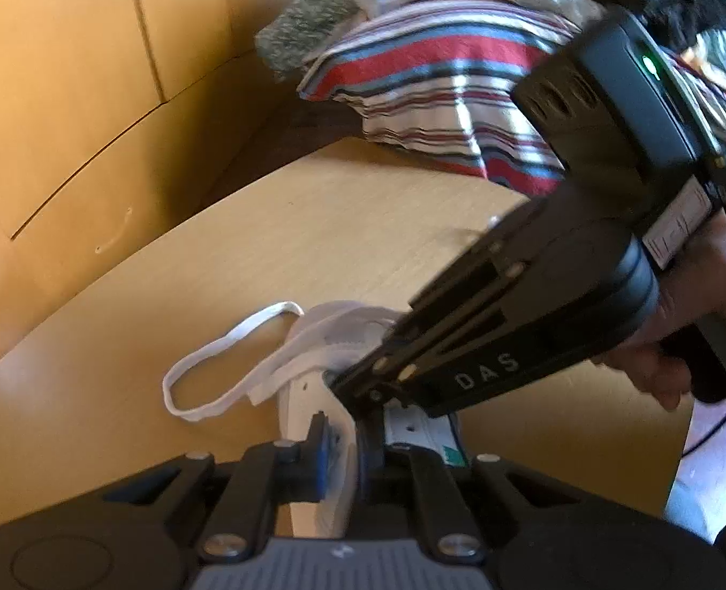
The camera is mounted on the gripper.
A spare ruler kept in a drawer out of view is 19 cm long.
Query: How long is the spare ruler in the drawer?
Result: The spare ruler is 19 cm long.
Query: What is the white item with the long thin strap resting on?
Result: On the wooden table.
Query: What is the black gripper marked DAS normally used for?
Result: Grasping and holding things.
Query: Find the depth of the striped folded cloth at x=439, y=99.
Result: 415 millimetres
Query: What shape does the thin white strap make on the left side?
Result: It makes a curved, open loop.
